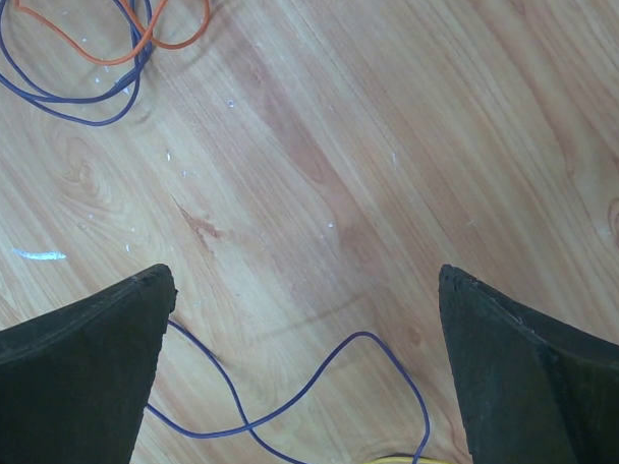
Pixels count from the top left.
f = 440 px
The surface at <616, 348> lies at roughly 77 millimeters from the camera.
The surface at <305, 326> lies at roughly 212 millimeters from the camera.
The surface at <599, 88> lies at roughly 157 millimeters from the camera.
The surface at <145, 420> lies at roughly 252 millimeters from the camera.
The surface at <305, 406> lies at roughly 224 millimeters from the camera.
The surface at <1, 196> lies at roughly 235 millimeters from the camera.
